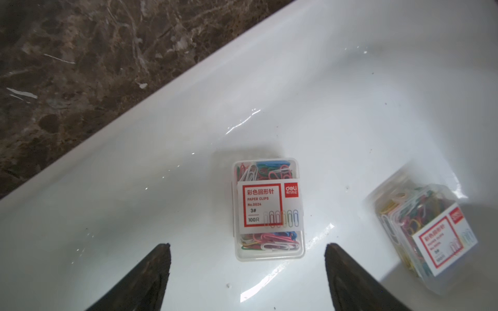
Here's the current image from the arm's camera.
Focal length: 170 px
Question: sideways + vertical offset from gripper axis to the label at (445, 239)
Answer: right: 15.5 centimetres, then down: 2.9 centimetres

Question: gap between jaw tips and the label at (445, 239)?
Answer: around 16.1 centimetres

